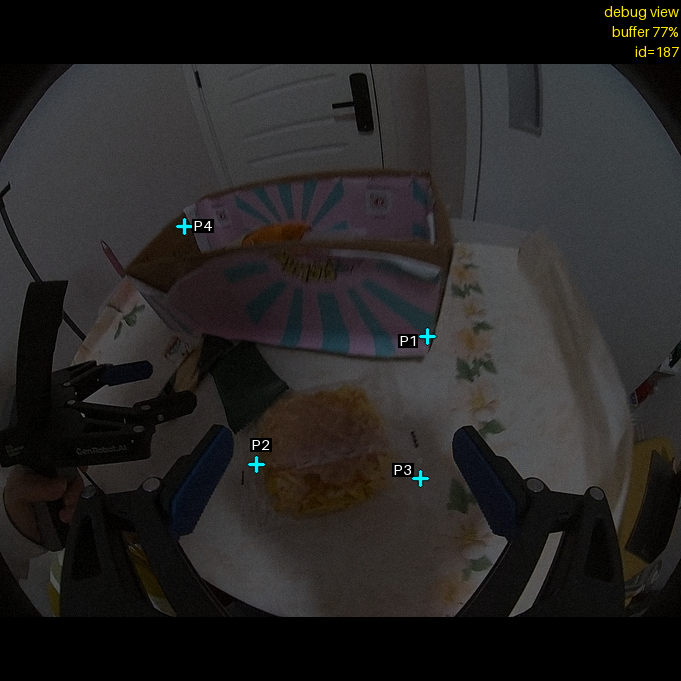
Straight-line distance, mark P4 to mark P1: 0.325 metres.
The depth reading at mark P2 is 0.169 metres.
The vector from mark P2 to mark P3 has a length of 0.114 metres.
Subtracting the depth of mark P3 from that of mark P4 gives 0.123 metres.
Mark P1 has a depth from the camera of 0.184 metres.
